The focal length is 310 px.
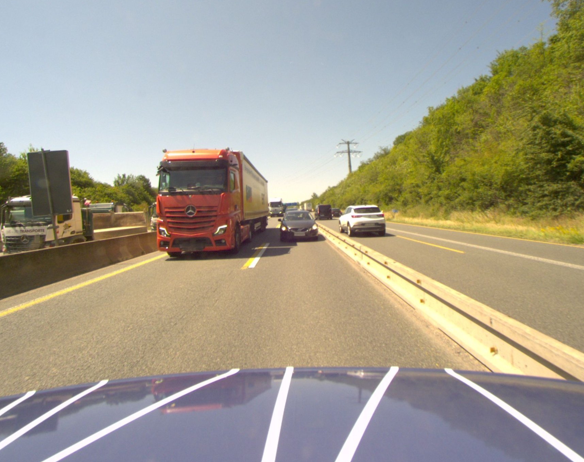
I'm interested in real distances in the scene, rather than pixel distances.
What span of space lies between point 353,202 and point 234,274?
178 feet

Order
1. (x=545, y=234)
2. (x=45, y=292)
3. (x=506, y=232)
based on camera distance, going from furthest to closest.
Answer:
(x=506, y=232)
(x=545, y=234)
(x=45, y=292)

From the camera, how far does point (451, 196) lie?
79.8 feet

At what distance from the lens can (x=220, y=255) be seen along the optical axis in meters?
11.7

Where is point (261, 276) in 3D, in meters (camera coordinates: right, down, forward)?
(-0.78, 1.11, 7.82)

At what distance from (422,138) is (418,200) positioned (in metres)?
12.3

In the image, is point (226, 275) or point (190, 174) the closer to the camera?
point (226, 275)

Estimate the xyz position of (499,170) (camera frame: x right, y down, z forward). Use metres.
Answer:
(12.05, -3.51, 17.86)

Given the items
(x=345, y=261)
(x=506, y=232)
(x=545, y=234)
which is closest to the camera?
(x=345, y=261)

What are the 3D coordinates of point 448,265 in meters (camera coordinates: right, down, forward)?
(4.14, 0.90, 8.30)

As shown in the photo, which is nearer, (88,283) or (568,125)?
(88,283)

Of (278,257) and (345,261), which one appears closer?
(345,261)

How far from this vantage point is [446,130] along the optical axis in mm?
32238

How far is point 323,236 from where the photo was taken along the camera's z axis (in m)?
17.4

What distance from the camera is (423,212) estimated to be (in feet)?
96.4

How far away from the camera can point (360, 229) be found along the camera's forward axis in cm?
1352

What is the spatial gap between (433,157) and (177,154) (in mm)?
24718

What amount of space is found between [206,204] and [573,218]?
52.3 feet

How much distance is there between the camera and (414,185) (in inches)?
1257

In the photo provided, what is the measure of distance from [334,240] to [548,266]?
23.3 feet

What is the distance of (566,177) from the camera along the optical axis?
565 inches

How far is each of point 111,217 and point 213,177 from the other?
1323 centimetres

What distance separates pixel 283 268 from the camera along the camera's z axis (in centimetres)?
883
